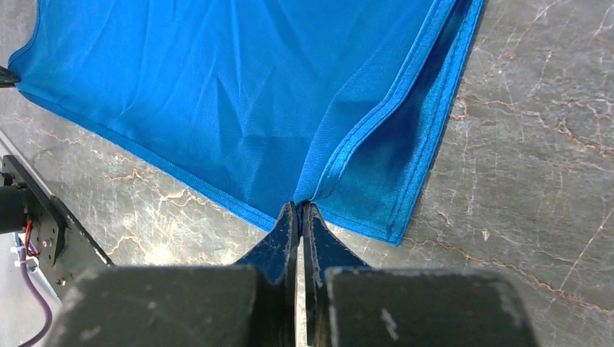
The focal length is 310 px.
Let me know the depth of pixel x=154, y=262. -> 28.7 cm
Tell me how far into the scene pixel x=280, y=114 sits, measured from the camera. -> 19.8 cm
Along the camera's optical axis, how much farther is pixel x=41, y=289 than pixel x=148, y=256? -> 14.5 cm
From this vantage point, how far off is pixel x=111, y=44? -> 29.8 cm
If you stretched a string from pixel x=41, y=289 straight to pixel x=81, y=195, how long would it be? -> 19.5 cm
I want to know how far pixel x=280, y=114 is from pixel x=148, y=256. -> 19.9 cm
